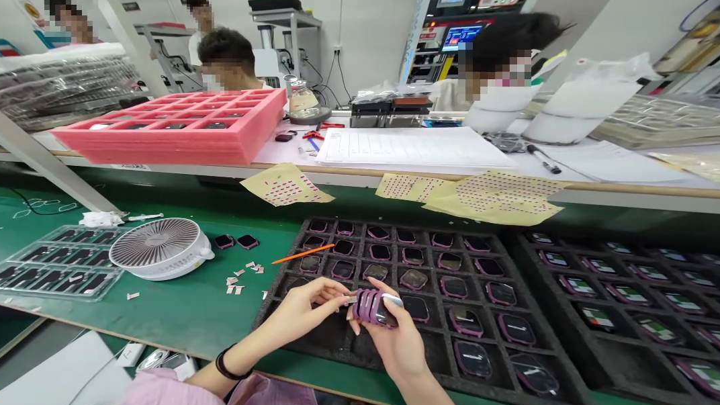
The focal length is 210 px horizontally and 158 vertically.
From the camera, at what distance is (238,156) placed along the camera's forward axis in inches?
12.74

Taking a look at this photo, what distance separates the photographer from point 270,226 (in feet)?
1.742

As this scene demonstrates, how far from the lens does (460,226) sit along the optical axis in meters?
0.603

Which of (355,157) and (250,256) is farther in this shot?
(250,256)

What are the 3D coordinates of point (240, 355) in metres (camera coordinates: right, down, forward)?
(-0.132, 0.230, 0.200)

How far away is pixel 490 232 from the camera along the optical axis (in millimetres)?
573

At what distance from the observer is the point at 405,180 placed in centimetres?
37.7

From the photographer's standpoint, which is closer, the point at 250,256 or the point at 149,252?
the point at 149,252

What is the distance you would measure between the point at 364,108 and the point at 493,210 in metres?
0.373

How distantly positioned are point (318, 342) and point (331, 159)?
0.378m

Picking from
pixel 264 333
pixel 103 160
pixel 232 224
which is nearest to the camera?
pixel 264 333

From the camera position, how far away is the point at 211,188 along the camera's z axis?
0.737 meters

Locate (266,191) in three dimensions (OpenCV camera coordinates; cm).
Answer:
(-19.0, -3.2, 40.9)

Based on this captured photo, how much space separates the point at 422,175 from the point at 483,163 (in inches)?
3.71

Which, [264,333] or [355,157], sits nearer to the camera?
[264,333]

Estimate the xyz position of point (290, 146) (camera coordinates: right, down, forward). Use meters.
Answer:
(-0.139, -0.148, 0.420)

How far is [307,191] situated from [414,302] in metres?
0.318

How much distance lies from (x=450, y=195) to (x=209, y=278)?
50.1 centimetres

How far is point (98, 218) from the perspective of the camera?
0.428 meters

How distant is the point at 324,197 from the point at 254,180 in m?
0.146

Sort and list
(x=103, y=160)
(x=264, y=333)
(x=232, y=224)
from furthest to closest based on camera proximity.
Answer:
1. (x=232, y=224)
2. (x=103, y=160)
3. (x=264, y=333)

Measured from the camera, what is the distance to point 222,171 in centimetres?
36.8

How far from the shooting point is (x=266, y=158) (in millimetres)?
367
